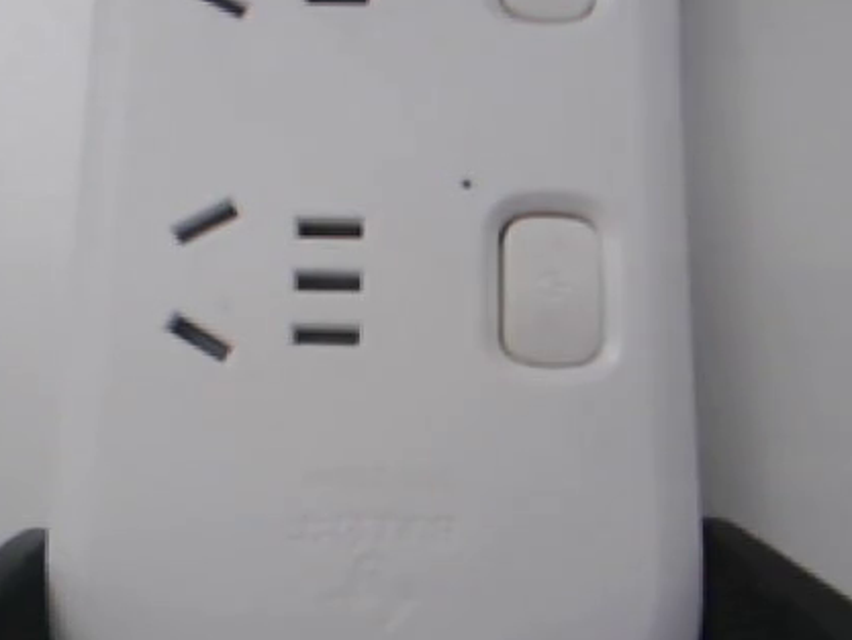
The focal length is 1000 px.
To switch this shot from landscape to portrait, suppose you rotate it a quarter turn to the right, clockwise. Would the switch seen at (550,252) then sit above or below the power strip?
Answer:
below
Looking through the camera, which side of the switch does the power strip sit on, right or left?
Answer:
left
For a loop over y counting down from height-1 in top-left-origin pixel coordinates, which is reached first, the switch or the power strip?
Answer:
the power strip
